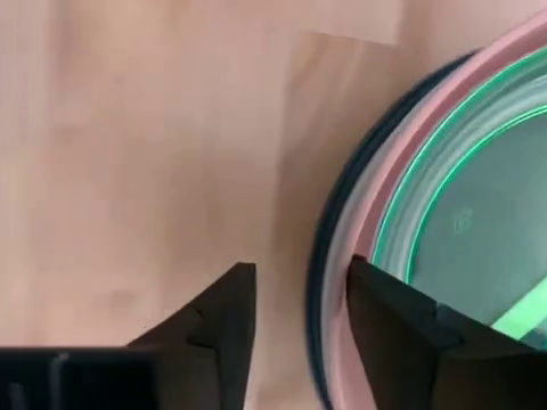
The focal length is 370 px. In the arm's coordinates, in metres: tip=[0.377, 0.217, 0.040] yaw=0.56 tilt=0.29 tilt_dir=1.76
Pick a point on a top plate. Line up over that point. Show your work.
Top plate: pixel (512, 238)
Going straight down, the gripper lands at: (283, 242)
Offset right in the picture ~ 0.084 m
Offset up in the picture ~ 0.005 m
Picture right, in the arm's axes = (cos(yaw), sin(yaw)) = (cos(0.56), sin(0.56)) = (0.847, 0.531)
Picture up, in the arm's axes = (-sin(yaw), cos(yaw)) = (-0.531, 0.847)
Move = offset right * picture right + offset up * picture up = 0.084 * (0.847, 0.531) + 0.005 * (-0.531, 0.847) = (0.068, 0.049) m
Target = tip + move = (0.377, 0.217) + (0.068, 0.049) = (0.445, 0.266) m
Length of the move = sqrt(0.068**2 + 0.049**2) = 0.084 m
Lined up already (within 0.02 m)? 0.084 >= 0.02, so no
